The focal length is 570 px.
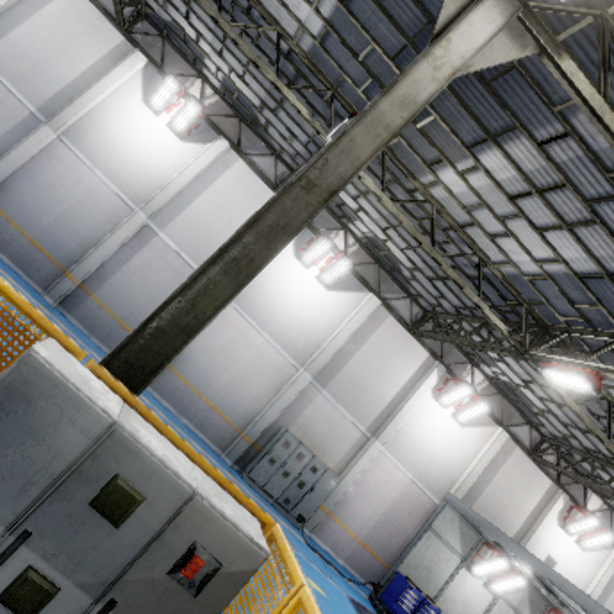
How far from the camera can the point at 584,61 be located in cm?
752

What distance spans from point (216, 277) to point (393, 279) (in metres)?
17.3

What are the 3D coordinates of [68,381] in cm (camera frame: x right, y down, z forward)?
(-146, 44, 374)

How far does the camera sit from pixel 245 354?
21.1m

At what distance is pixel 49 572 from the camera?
375cm

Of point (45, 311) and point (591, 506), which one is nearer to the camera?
point (45, 311)

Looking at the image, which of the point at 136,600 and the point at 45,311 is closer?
the point at 136,600

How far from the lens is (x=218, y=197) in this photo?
20.6 m

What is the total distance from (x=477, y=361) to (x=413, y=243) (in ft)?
24.3

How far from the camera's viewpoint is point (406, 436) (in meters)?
22.6

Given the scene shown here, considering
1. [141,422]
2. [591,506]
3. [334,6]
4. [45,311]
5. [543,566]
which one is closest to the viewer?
[141,422]

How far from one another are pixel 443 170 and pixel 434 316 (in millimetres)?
9707

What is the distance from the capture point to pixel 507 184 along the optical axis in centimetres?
1140

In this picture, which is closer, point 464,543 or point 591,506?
point 464,543

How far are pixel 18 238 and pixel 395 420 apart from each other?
48.1ft

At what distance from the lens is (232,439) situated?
21.1 meters

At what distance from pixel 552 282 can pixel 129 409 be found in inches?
448

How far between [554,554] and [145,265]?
20.4 m

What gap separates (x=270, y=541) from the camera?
4747mm

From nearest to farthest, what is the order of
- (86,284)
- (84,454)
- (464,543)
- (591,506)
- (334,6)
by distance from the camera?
(84,454) < (334,6) < (86,284) < (464,543) < (591,506)

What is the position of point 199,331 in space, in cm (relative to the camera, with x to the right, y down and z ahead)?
(-99, 20, 549)

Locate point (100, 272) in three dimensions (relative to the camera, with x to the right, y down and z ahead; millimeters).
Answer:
(-6862, -1273, 19807)

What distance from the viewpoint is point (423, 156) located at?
1307 cm
